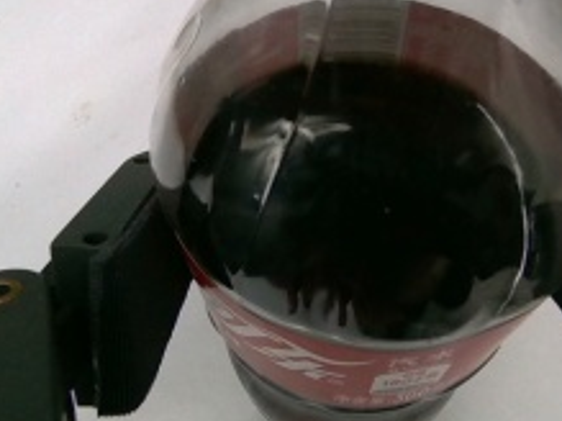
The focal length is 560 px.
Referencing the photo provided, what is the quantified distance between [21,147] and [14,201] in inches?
1.00

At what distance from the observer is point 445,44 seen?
6.2cm

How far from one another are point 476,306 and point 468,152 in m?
0.021

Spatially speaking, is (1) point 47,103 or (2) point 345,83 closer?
(2) point 345,83

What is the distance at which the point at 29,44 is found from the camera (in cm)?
26.1

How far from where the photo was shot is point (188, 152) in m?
0.077

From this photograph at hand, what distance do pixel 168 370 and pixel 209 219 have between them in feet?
0.429

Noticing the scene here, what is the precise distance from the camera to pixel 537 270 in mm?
74

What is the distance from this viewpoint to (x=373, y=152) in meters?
0.066

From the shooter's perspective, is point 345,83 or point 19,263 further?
point 19,263

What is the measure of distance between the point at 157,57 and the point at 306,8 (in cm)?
20.6

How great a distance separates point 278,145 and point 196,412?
14.1 centimetres

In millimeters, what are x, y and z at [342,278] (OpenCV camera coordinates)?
(8, 8, 71)

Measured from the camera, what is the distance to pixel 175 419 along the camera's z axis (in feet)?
0.608

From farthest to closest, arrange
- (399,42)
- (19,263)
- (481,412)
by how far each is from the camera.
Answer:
1. (19,263)
2. (481,412)
3. (399,42)

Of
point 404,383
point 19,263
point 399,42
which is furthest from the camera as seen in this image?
point 19,263

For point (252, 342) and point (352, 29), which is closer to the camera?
point (352, 29)

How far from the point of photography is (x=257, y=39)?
0.070m

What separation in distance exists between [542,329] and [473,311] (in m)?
0.143

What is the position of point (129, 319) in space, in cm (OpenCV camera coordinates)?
(-2.0, 1.5, 7.9)

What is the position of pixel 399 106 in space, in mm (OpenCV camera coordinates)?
(14, -12, 65)

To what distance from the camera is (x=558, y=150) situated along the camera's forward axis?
7.0 cm

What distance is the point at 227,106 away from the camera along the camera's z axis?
0.238 feet
